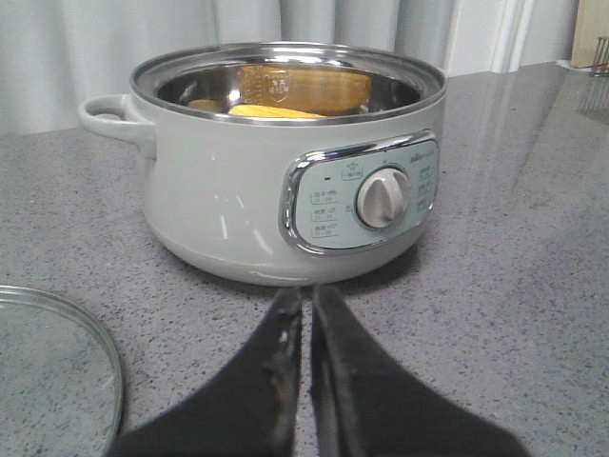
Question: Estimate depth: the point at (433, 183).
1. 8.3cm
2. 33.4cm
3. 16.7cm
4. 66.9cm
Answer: 2

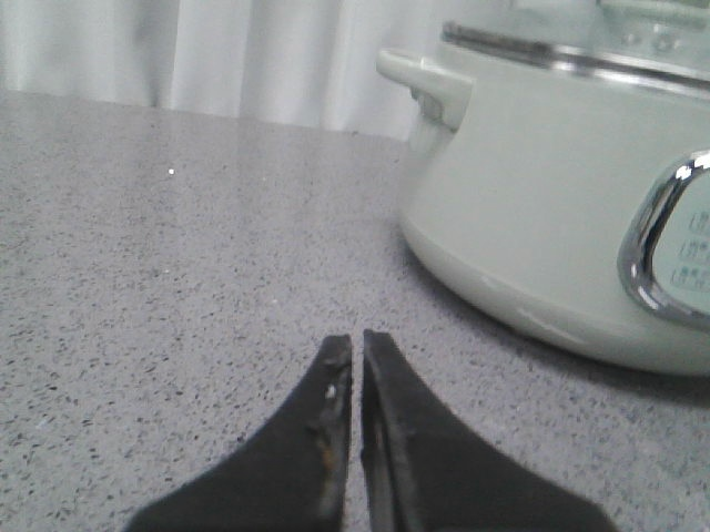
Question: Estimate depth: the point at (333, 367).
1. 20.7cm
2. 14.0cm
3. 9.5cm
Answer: 3

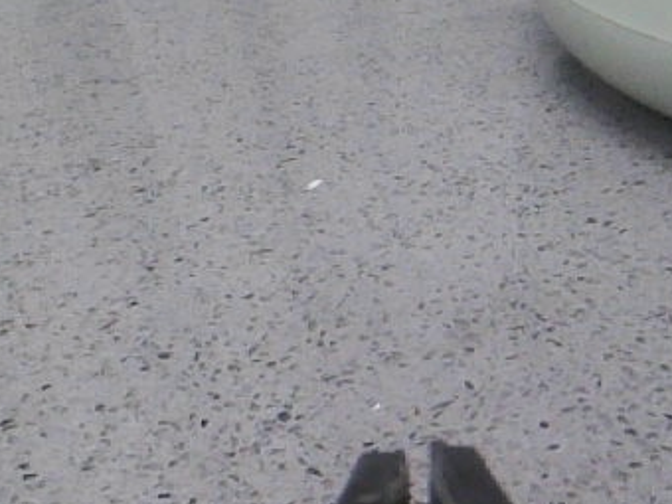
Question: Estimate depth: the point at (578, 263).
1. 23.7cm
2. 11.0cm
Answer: 1

